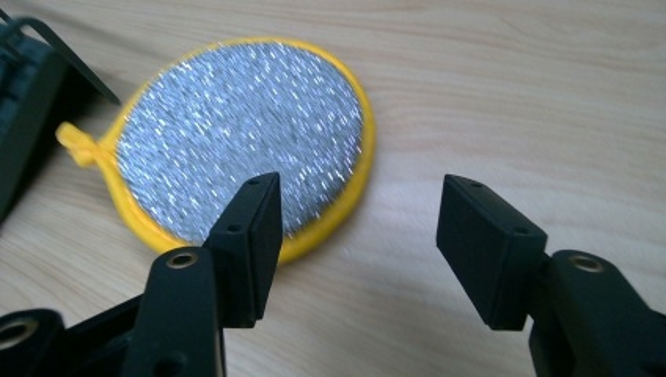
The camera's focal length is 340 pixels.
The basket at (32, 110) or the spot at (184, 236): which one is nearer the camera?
the spot at (184, 236)
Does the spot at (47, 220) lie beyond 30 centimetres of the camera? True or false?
false
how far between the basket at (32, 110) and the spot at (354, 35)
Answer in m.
approx. 0.171 metres
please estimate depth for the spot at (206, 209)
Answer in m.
approx. 0.135 metres
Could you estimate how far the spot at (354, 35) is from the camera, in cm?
approx. 20.3 centimetres
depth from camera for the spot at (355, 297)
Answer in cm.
approx. 14.3 centimetres
